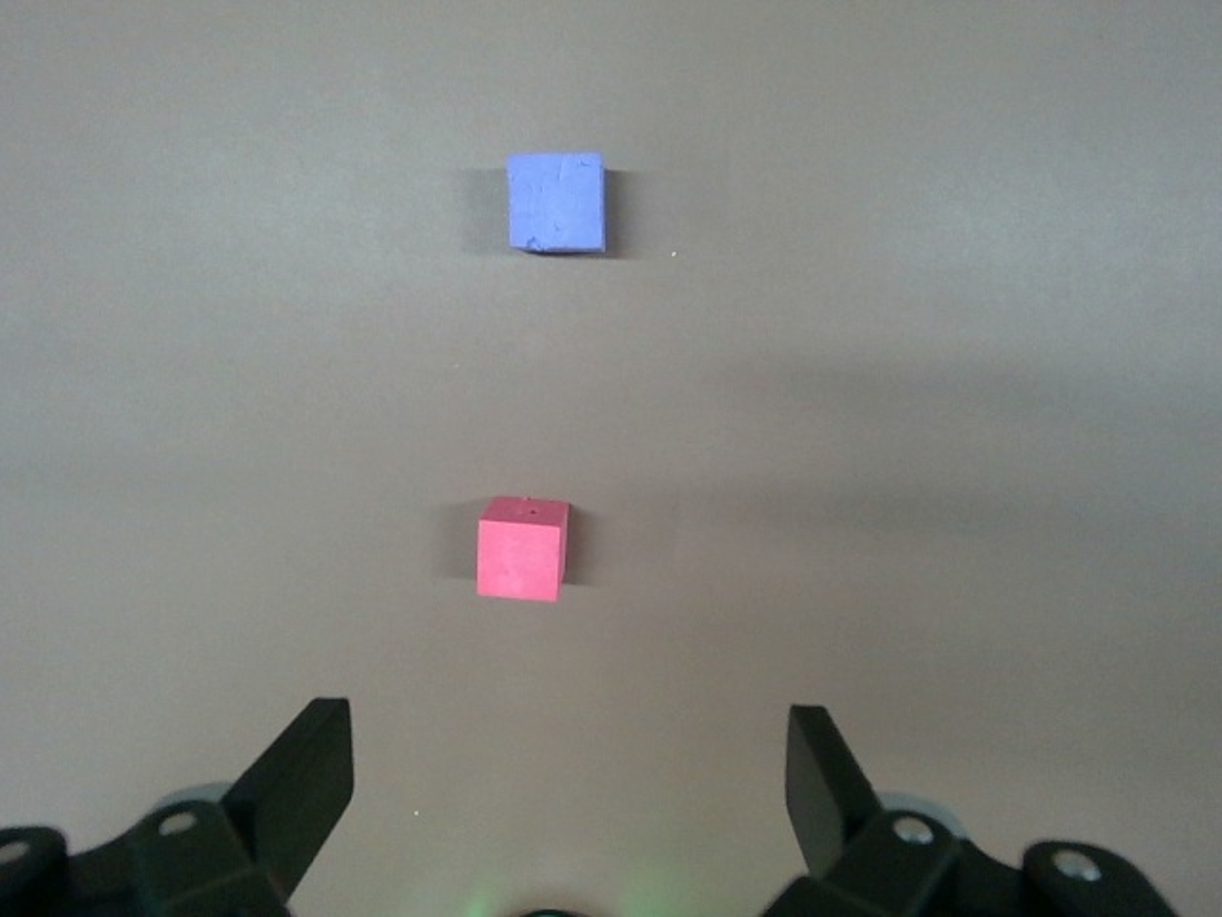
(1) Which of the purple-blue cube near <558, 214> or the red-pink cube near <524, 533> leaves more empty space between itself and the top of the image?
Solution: the red-pink cube
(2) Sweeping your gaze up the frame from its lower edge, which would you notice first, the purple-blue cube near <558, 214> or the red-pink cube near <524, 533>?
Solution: the red-pink cube
